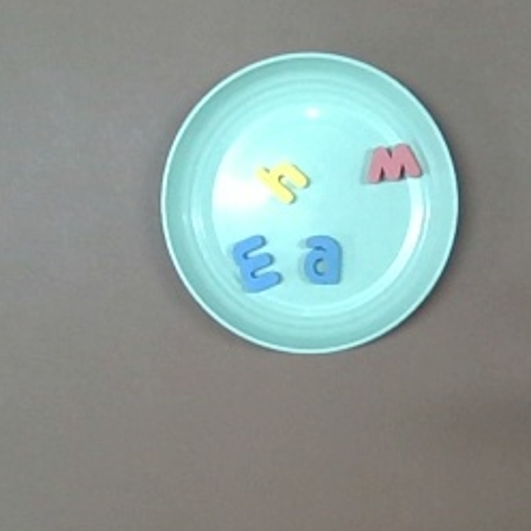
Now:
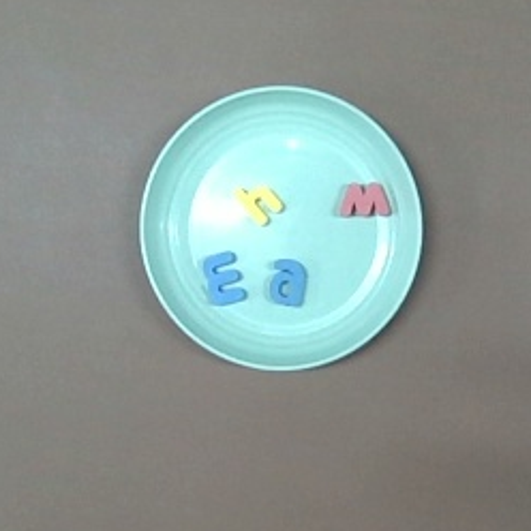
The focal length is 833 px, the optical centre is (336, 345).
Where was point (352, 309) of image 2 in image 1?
[392, 279]
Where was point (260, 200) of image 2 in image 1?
[283, 177]
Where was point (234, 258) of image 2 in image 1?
[264, 241]
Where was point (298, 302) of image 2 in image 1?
[336, 279]
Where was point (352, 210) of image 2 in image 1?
[380, 176]
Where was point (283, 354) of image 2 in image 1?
[326, 335]
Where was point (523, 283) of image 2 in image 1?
out of view
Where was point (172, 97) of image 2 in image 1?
[179, 81]
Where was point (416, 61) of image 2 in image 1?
[430, 7]
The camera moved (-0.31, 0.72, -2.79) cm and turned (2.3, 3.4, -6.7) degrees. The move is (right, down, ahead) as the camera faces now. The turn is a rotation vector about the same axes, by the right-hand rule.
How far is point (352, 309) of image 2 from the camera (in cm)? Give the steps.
Same point in image 1: (392, 279)
Lens distortion: small
With the camera's turn undone = (392, 279) rotated by (-2.3, -3.4, 6.7) degrees = (348, 317)
Shift in y = 317 - 309 = 8 px, too small to triangulate
Depth ≈ 61.0 cm
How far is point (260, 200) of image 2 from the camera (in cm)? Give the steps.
Same point in image 1: (283, 177)
Lens distortion: small
With the camera's turn undone = (283, 177) rotated by (-2.3, -3.4, 6.7) degrees = (252, 203)
Shift in x = 252 - 260 = -8 px, too small to triangulate
Depth ≈ 60.1 cm
